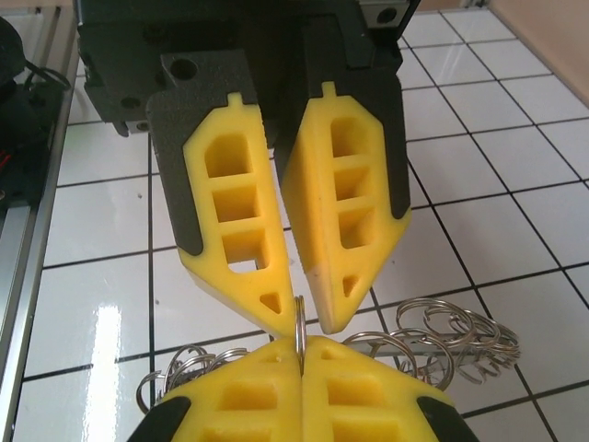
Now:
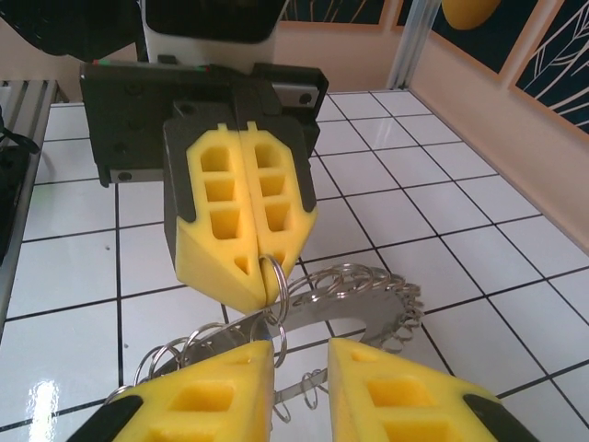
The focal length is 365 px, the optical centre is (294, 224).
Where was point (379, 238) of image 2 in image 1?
[438, 194]
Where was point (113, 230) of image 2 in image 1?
[146, 177]
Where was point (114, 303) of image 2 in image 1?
[146, 256]
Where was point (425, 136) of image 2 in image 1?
[504, 68]
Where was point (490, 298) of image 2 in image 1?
[567, 271]
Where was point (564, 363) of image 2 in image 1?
out of view
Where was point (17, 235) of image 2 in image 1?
[51, 180]
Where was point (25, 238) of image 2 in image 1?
[59, 183]
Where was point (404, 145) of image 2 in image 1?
[476, 80]
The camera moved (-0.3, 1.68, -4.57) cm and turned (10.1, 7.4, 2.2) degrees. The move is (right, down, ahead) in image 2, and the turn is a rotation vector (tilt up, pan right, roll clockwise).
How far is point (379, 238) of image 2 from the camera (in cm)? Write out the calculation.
Match in image 1: (438, 194)
Lens distortion: small
Corrected for the turn = (438, 194) rotated by (-10.1, -7.4, -2.2) degrees = (386, 254)
Disparity in y = 254 - 238 = 16 px
Pixels from centre = 254 - 224 = 30 px
Depth = (focal length · move down - pixels from centre · move ahead) / disparity = (365 · 1.68 - 30 · (-4.57)) / 16 = (613.2 - (-137.1)) / 16 = 750.3 / 16 = 46.9 cm
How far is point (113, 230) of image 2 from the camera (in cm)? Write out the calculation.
Match in image 1: (146, 177)
Lens distortion: small
Corrected for the turn = (146, 177) rotated by (-10.1, -7.4, -2.2) degrees = (88, 248)
Disparity in x = 88 - 113 = -25 px
Pixels from centre = 88 - 294 = -206 px
Depth = (focal length · move right - pixels from centre · move ahead) / disparity = (365 · (-0.3) - (-206) · (-4.57)) / (-25) = (-109.5 - 941.42) / (-25) = -1050.92 / (-25) = 42.0 cm
